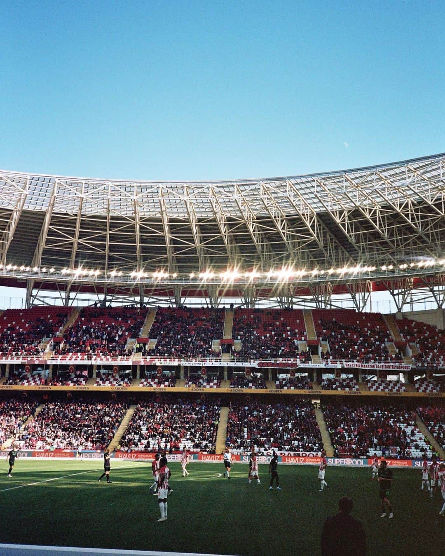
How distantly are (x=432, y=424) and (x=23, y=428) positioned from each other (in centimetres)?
3735

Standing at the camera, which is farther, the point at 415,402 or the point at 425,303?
the point at 425,303

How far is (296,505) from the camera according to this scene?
18547mm

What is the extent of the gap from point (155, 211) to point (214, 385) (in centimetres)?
1882

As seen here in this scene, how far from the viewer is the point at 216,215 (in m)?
47.4

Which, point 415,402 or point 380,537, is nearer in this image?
point 380,537

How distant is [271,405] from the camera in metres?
47.6

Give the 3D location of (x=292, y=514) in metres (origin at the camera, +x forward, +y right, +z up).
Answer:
(16.64, 2.42, -8.19)

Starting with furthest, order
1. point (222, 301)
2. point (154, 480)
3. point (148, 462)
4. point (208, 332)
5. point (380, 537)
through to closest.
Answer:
point (222, 301), point (208, 332), point (148, 462), point (154, 480), point (380, 537)

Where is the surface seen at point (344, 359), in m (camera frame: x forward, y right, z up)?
(49.44, 12.58, -8.42)

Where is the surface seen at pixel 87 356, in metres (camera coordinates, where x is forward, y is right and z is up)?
(49.25, -13.89, -8.05)

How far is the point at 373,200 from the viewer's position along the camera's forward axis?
44125 mm

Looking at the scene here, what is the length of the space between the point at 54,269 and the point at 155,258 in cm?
1306

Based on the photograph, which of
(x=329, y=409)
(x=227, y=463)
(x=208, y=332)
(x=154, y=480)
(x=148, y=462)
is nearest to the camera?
(x=154, y=480)

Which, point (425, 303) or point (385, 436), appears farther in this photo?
point (425, 303)

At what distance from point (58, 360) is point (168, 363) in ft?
36.7

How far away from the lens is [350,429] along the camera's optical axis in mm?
42562

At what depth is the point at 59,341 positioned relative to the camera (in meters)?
53.5

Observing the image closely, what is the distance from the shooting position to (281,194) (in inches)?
1778

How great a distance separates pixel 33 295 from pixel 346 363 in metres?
42.6

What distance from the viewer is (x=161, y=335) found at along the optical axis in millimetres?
55188

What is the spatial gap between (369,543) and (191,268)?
163 ft

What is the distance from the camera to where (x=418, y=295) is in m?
61.3
